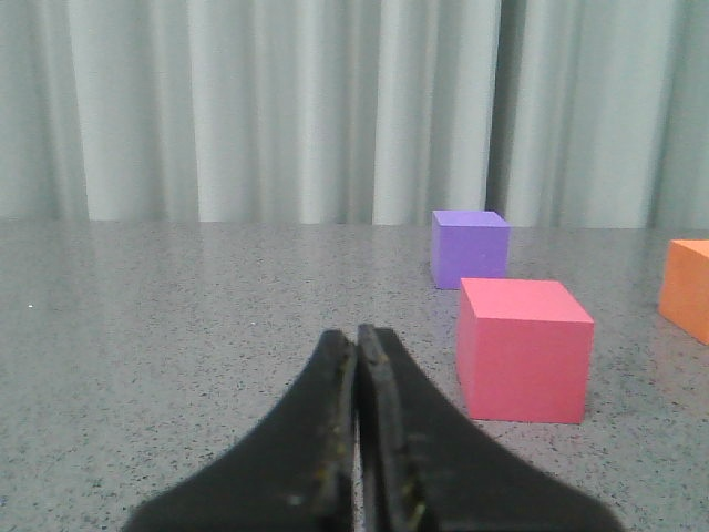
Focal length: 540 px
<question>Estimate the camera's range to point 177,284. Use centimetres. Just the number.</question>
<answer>49.8</answer>
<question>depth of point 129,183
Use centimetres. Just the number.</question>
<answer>72.5</answer>
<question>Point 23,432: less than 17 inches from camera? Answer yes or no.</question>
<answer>Yes</answer>
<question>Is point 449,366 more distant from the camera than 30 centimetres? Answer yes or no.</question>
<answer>Yes</answer>
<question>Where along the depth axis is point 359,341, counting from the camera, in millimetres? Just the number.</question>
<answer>117</answer>
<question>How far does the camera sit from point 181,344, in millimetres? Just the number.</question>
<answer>384</answer>
